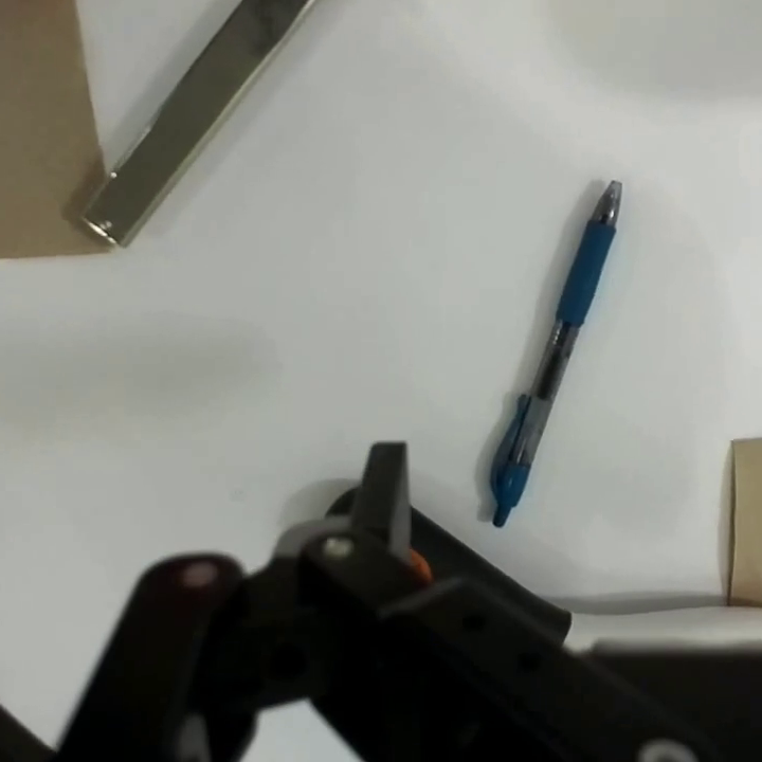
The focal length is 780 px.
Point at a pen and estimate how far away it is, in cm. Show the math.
Position in the image: (511, 464)
Edge pixels: (492, 520), (614, 181)
Size in the image = sqrt((614 - 492)^2 + (520 - 181)^2) = 360 px
True size: about 14.3 cm
Distance from the camera = focal length * true size / size in the image = 780 * 14.3 / 360 = 31.0 cm
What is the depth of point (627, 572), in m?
0.336
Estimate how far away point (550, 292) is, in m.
0.298
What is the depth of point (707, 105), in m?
0.284
